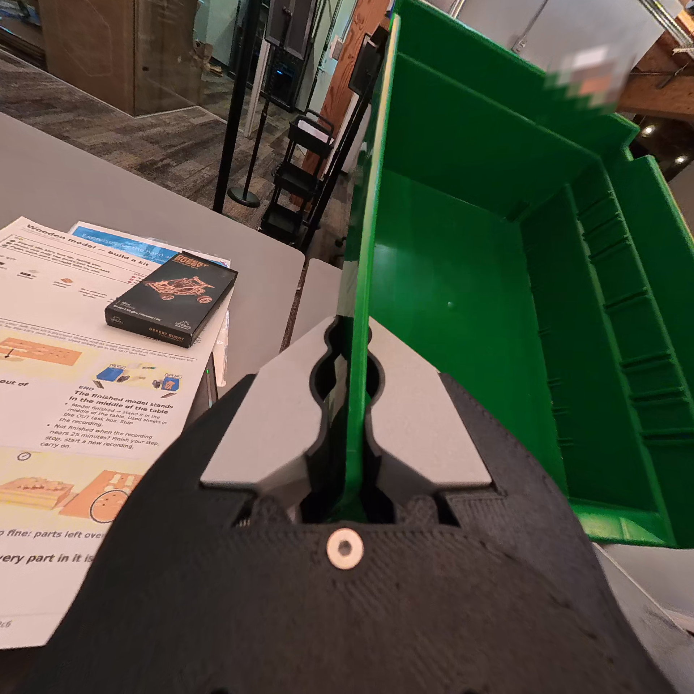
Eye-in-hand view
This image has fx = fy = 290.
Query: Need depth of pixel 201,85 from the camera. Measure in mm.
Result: 3215 mm from the camera.
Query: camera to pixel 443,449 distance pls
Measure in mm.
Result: Pixel 443,449 sits about 70 mm away.
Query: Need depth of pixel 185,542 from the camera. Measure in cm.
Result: Somewhere near 5.3 cm.
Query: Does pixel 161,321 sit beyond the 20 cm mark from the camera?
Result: Yes
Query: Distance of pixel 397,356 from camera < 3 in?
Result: No
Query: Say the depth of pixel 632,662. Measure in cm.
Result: Roughly 4.1 cm from the viewpoint.
